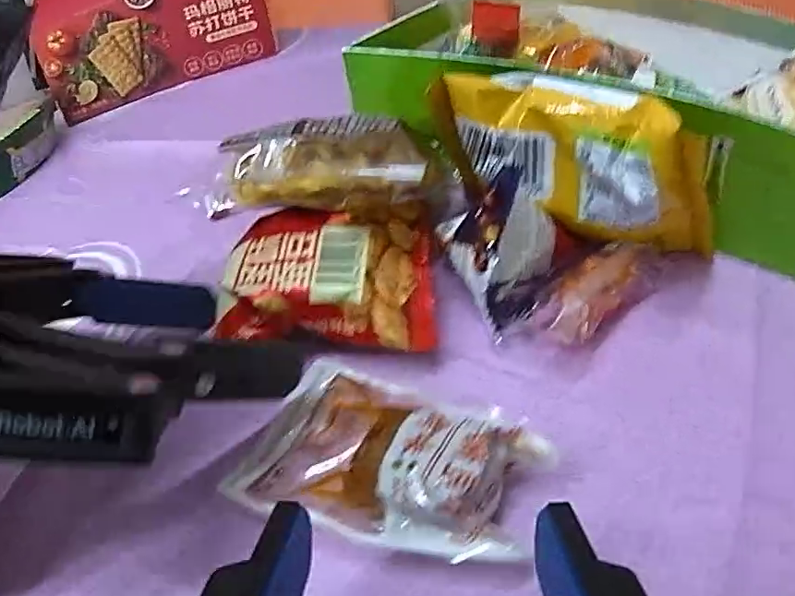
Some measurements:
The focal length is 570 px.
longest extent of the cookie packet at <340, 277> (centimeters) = 7.7
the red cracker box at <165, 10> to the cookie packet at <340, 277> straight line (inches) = 16.6
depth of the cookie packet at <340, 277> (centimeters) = 19.0
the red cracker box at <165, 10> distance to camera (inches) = 15.9
